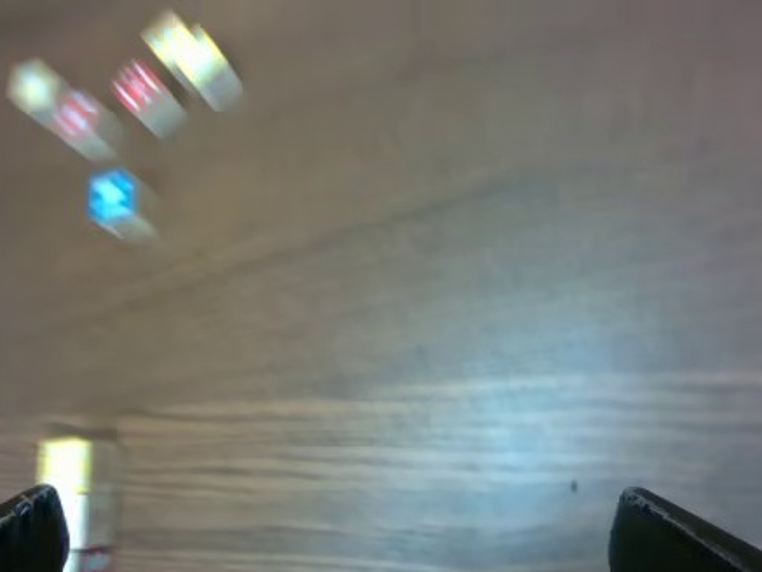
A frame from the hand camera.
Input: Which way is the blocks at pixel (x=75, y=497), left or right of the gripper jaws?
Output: left
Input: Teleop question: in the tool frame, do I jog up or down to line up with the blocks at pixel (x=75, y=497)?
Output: down
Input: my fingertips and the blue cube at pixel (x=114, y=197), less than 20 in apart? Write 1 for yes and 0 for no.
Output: 1
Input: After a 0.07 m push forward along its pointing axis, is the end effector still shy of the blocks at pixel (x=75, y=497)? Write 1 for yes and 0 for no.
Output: 1
